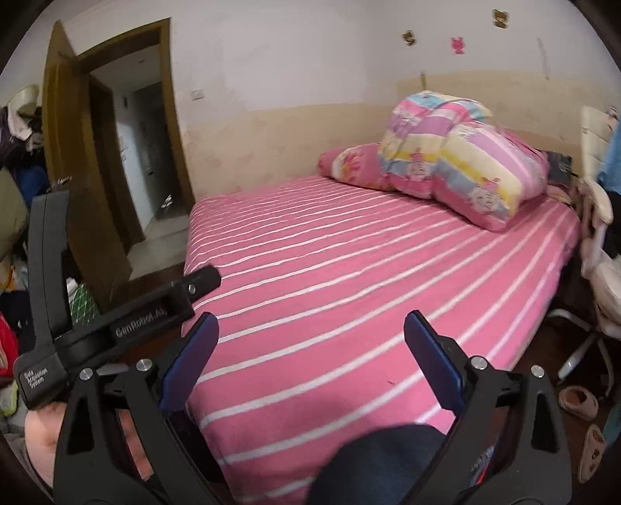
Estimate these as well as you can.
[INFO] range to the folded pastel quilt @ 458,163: 62.3 centimeters.
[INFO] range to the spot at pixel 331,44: 153.5 centimeters.
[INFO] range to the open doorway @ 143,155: 308.3 centimeters.
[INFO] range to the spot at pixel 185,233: 254.3 centimeters.
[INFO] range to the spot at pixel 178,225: 284.5 centimeters.
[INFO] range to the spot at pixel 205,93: 135.2 centimeters.
